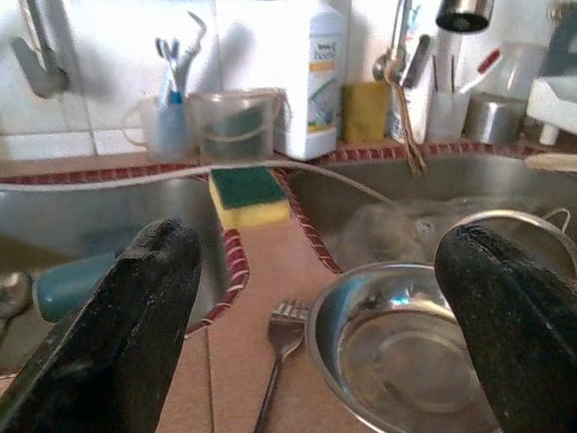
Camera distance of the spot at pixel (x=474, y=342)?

8.4 centimetres

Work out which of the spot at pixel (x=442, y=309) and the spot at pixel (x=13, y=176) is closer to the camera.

The spot at pixel (x=442, y=309)

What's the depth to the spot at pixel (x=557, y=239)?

50.9 centimetres

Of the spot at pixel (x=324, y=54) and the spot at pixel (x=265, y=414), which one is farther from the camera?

The spot at pixel (x=324, y=54)

